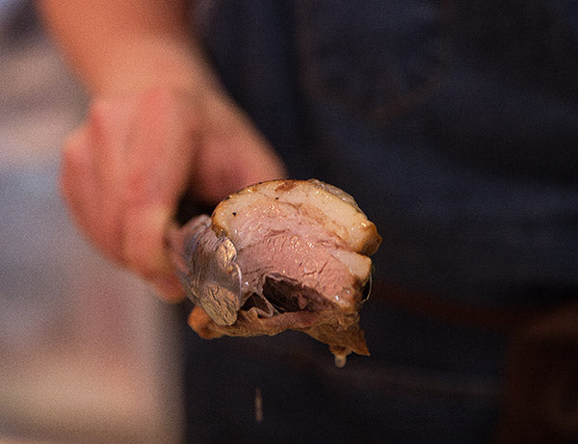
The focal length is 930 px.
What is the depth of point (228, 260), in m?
0.458
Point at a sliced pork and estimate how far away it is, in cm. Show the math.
Pixel: (291, 264)
Edge pixels: (200, 285), (370, 260)
Size in the image = √((370 - 200)² + (285 - 260)²) = 172 px
Physical size ≈ 8.5 cm
Distance = focal length × physical size / size in the image = 930 × 8.5 / 172 = 46.0 cm
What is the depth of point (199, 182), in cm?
64.6
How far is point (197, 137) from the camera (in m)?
0.648
